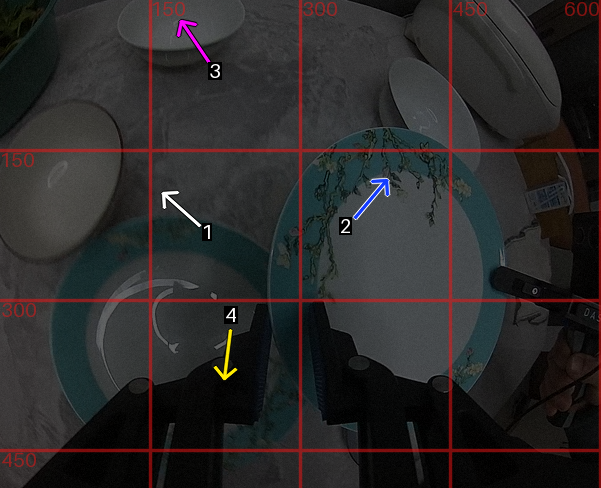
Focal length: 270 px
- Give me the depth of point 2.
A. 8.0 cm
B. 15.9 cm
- B.
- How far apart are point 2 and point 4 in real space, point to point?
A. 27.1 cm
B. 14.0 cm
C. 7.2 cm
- B.
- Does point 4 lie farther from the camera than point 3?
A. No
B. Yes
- A.
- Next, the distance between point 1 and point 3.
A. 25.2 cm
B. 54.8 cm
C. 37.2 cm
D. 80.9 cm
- A.
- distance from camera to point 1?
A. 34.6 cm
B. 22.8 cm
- B.
